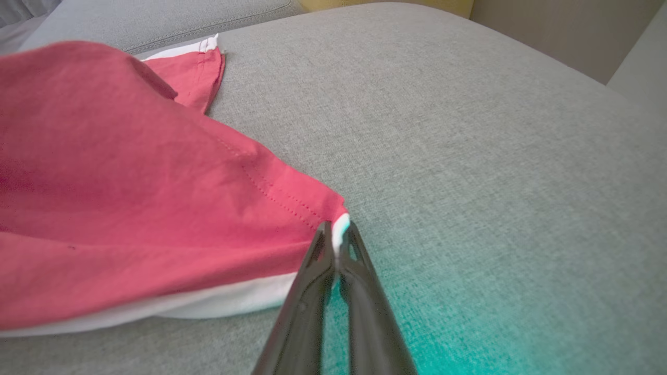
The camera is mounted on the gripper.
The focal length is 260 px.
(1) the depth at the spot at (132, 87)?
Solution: approx. 10.6 cm
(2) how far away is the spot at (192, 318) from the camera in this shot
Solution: approx. 9.0 cm
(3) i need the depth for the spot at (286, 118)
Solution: approx. 15.2 cm
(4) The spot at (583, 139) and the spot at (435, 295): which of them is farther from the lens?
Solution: the spot at (583, 139)
